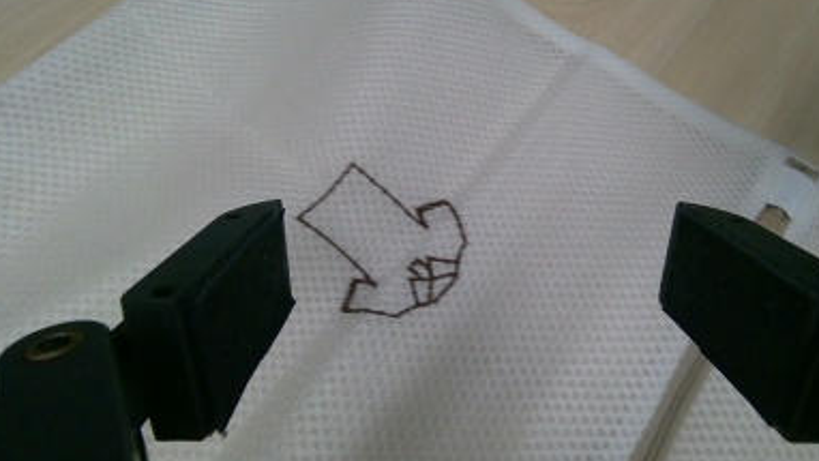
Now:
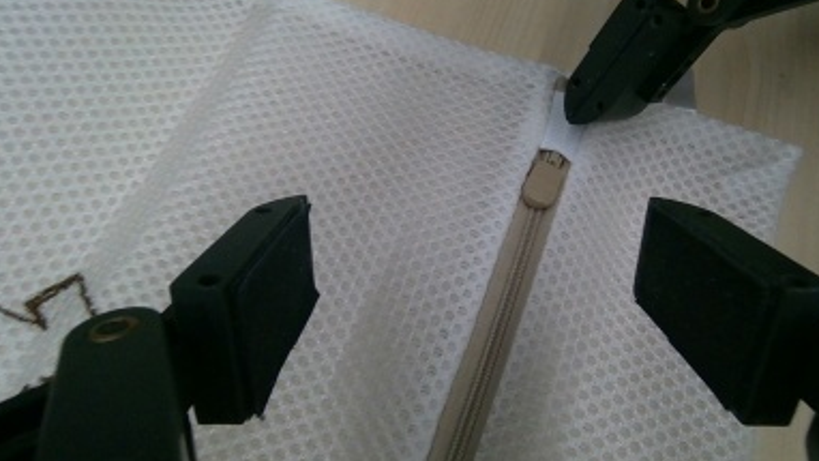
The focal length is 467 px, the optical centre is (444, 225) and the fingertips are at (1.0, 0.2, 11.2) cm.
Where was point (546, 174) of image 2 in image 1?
[772, 222]
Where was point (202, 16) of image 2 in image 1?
[533, 55]
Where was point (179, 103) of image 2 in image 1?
[503, 125]
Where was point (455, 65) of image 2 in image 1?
[710, 129]
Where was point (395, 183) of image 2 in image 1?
[651, 217]
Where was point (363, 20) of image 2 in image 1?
[645, 82]
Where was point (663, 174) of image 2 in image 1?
out of view
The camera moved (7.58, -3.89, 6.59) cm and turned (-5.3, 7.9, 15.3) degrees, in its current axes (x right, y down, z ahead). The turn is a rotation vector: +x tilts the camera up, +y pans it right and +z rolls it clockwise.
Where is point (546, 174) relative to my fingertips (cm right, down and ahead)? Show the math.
Match in image 1: (772, 222)
Lens distortion: small
Corrected for the turn = (772, 222) rotated by (5.3, -7.9, -15.3) degrees = (671, 108)
Disparity in x = 671 - 546 = 125 px
Pixels from centre = 671 - 444 = 227 px
Depth = (focal length · move right - pixels from centre · move ahead) / disparity = (467 · 7.58 - 227 · 6.59) / 125 = (3539.86 - 1495.93) / 125 = 2043.93 / 125 = 16.4 cm
Right of the camera = (x - centre x) · depth / focal length = (546 - 444) · 16.4 / 467 = 3.6 cm
Down from the camera = (y - centre y) · depth / focal length = (174 - 225) · 16.4 / 467 = -1.8 cm
Offset = (right, down, depth) - fingertips = (3.6, -1.8, 16.4) - (1.0, 0.2, 11.2) = (2.6, -2.0, 5.2) cm
Is that point where the fingertips would close? no
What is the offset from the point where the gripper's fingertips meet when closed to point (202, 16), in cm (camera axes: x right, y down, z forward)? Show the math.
Match in image 1: (533, 55)
Lens distortion: small
Corrected for the turn = (533, 55) rotated by (5.3, -7.9, -15.3) degrees = (416, -3)
Disparity in x = 416 - 202 = 214 px
Pixels from centre = 416 - 444 = -28 px
Depth = (focal length · move right - pixels from centre · move ahead) / disparity = (467 · 7.58 - (-28) · 6.59) / 214 = (3539.86 - (-184.52)) / 214 = 3724.38 / 214 = 17.4 cm
Right of the camera = (x - centre x) · depth / focal length = (202 - 444) · 17.4 / 467 = -9.0 cm
Down from the camera = (y - centre y) · depth / focal length = (16 - 225) · 17.4 / 467 = -7.8 cm
Offset = (right, down, depth) - fingertips = (-9.0, -7.8, 17.4) - (1.0, 0.2, 11.2) = (-10.0, -8.0, 6.2) cm
Is that point where the fingertips would close? no
